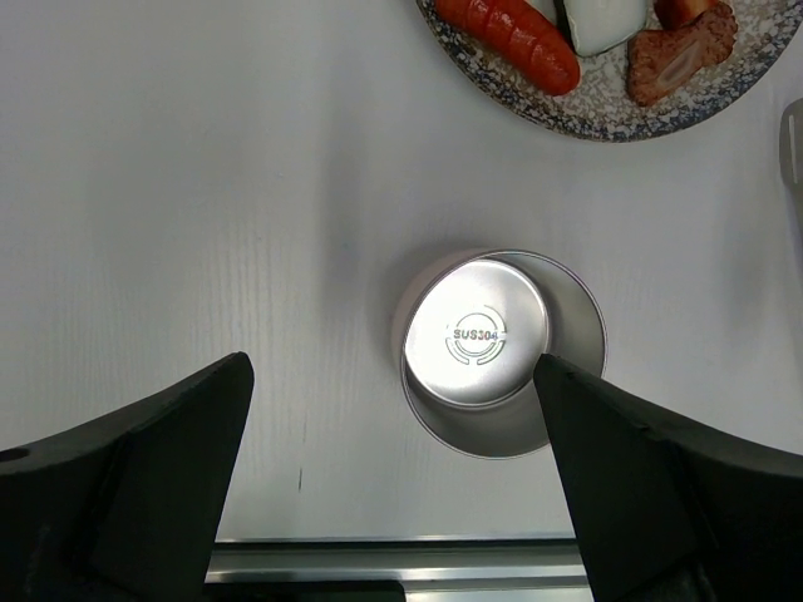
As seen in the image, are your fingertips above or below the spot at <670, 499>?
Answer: above
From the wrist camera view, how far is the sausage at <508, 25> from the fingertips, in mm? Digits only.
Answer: 214
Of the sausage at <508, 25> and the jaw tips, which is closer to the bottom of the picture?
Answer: the jaw tips
